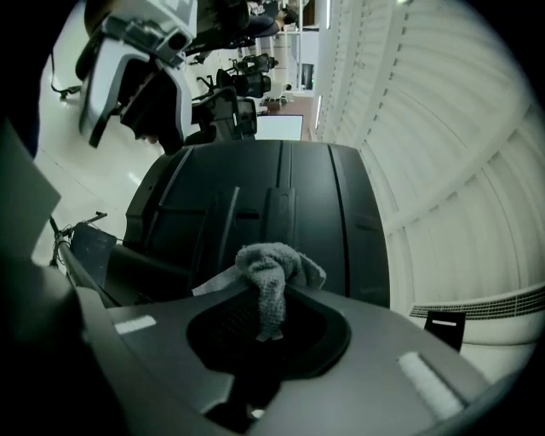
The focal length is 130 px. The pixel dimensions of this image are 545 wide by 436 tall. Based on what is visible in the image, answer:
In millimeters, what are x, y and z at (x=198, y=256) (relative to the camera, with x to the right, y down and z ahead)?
(-89, 47, 137)

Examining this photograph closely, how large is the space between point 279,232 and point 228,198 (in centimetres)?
8.3

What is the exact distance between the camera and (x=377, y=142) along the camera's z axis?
1.532 metres

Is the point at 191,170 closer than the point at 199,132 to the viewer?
Yes

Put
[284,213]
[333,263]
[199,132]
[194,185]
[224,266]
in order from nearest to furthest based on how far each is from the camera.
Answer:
[224,266]
[284,213]
[333,263]
[194,185]
[199,132]

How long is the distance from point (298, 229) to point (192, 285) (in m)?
0.188

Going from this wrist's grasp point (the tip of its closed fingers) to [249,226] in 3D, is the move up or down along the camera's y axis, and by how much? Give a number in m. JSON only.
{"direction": "up", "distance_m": 0.042}

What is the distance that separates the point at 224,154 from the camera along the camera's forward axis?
345 mm

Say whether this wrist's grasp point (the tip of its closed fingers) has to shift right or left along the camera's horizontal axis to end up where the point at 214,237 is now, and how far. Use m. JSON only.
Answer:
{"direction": "left", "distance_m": 0.064}

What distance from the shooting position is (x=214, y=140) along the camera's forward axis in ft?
3.325

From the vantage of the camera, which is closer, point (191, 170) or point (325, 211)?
point (325, 211)

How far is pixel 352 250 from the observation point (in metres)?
0.217

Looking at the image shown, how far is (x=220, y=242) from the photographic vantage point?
5.66 inches

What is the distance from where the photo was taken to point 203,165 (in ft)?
1.091

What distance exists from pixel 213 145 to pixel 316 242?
43.0 cm

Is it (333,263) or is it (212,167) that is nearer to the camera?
(333,263)

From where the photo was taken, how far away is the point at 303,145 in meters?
0.341

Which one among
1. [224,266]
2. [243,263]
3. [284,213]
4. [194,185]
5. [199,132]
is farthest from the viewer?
[199,132]

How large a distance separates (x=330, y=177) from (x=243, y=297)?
305mm

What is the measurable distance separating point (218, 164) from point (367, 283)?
449mm

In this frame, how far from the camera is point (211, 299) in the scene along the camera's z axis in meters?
0.062

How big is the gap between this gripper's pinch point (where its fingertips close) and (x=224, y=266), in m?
0.056

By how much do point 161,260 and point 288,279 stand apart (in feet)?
0.910

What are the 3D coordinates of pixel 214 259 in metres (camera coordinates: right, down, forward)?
(-0.068, 0.048, 0.136)

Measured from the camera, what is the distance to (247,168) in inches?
12.23

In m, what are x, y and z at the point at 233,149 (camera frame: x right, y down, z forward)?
(-0.119, -0.206, 0.352)

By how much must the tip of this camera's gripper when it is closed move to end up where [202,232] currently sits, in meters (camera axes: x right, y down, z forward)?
(-0.083, -0.034, 0.043)
